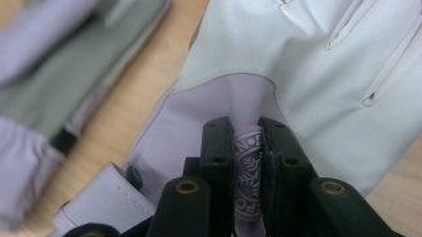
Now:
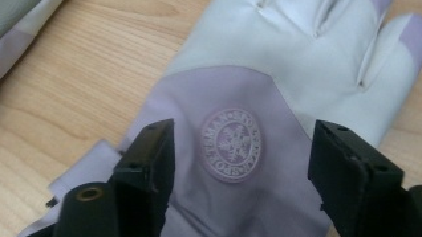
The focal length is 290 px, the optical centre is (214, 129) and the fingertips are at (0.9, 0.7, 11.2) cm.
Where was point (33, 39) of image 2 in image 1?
[110, 91]
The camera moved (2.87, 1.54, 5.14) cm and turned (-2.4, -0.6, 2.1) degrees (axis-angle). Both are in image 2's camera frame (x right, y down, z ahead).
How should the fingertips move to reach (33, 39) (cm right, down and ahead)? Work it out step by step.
Same point in image 1: (110, 91)
Lens distortion: small
Corrected for the turn = (110, 91) rotated by (2.4, 0.6, -2.1) degrees = (111, 83)
Shift in x = 111 - 33 = 78 px
Pixels from centre = 111 - 214 = -103 px
Depth = (focal length × move right - pixels from centre × move ahead) / shift = (290 × 2.87 - (-103) × 5.14) / 78 = (832.3 - (-529.42)) / 78 = 1361.72 / 78 = 17.5 cm
Right of the camera ≈ -11.1 cm
Down from the camera ≈ -5.5 cm
From the fingertips = (right, down, depth) - fingertips = (-11.1, -5.5, 17.5) - (0.9, 0.7, 11.2) = (-12.0, -6.2, 6.3) cm
Between the fingers? no
